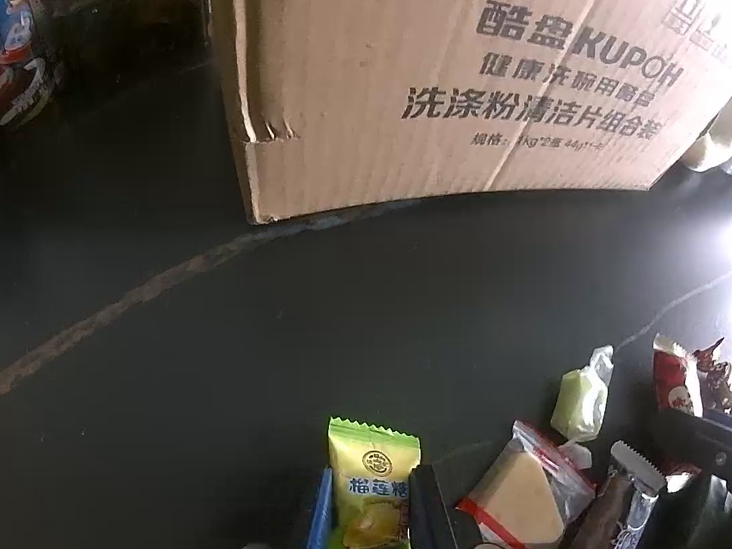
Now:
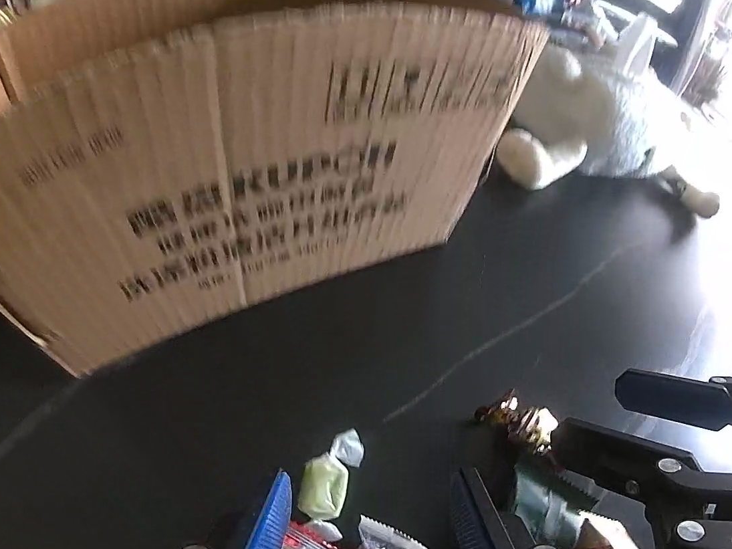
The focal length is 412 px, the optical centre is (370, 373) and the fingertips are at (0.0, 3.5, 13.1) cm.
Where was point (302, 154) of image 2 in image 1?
[635, 40]
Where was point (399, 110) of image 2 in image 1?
[697, 44]
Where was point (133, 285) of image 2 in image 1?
[423, 96]
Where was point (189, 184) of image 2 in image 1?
[555, 8]
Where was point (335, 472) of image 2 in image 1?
[597, 386]
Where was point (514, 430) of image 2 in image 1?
[718, 379]
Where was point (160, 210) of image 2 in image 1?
[515, 19]
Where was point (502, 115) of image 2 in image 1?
out of view
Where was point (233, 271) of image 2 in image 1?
[513, 134]
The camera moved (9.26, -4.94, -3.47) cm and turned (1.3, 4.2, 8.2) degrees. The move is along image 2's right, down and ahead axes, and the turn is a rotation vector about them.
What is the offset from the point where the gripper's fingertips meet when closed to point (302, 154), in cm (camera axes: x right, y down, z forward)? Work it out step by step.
Match in image 1: (635, 40)
Lens distortion: too large to triangulate
Estimated depth ≈ 12.8 cm
Right of the camera ≈ -2.4 cm
Down from the camera ≈ -7.7 cm
Offset = (right, down, depth) - fingertips = (-2.4, -7.7, 12.8) - (0.0, 3.5, 13.1) = (-2.4, -11.2, -0.3) cm
Is that point where the fingertips would close? no
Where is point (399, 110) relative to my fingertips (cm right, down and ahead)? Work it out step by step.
Match in image 1: (697, 44)
Lens distortion: too large to triangulate
Estimated depth ≈ 12.6 cm
Right of the camera ≈ 1.0 cm
Down from the camera ≈ -9.5 cm
Offset = (right, down, depth) - fingertips = (1.0, -9.5, 12.6) - (0.0, 3.5, 13.1) = (1.0, -13.0, -0.5) cm
Is that point where the fingertips would close? no
